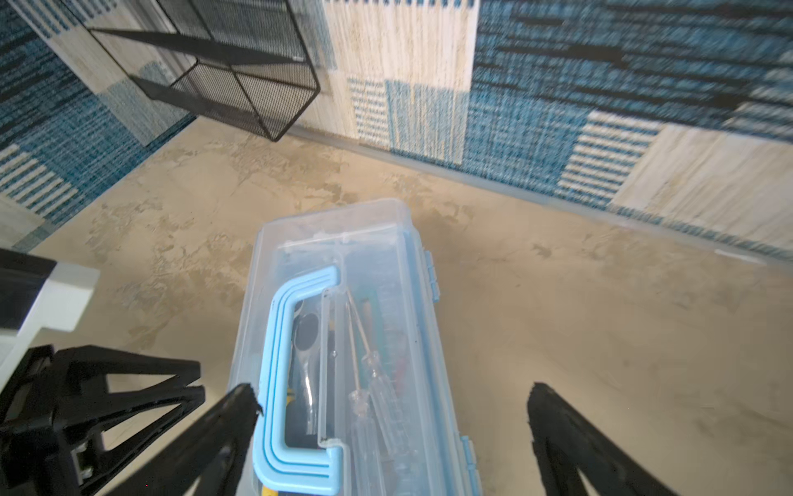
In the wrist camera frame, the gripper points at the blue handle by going down.
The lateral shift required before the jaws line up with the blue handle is 0.05 metres to the left.
